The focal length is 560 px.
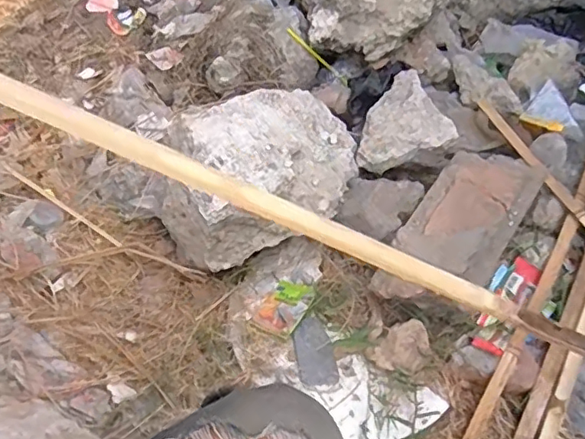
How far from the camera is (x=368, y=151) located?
0.999 metres

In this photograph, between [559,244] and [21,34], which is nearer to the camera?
[559,244]

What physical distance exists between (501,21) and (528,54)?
0.619 ft

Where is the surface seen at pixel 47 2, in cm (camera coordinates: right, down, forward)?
(-56.5, -50.0, 126.0)

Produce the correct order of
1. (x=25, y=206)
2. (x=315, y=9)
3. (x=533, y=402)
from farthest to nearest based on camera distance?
(x=315, y=9), (x=25, y=206), (x=533, y=402)

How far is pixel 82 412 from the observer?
0.790 metres

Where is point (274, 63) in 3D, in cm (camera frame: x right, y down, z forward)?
(-3.5, -30.7, 110.7)

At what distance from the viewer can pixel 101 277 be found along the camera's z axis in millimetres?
897

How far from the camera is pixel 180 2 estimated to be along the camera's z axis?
4.296ft

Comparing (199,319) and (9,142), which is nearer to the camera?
(199,319)

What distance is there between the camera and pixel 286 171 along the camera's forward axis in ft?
2.762

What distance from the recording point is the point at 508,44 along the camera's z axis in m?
1.286

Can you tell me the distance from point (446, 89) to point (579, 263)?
1.484ft

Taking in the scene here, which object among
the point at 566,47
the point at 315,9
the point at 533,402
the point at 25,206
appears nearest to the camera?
the point at 533,402

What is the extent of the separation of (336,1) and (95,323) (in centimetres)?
72.7

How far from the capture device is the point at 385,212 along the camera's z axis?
0.886 metres

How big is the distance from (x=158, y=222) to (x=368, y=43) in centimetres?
53.2

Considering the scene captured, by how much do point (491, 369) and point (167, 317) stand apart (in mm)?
502

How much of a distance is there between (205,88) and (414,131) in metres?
0.427

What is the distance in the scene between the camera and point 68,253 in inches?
35.26

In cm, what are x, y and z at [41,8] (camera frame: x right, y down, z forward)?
(-57.3, -48.2, 124.8)

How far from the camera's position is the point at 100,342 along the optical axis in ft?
2.846

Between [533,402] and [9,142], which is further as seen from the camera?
[9,142]
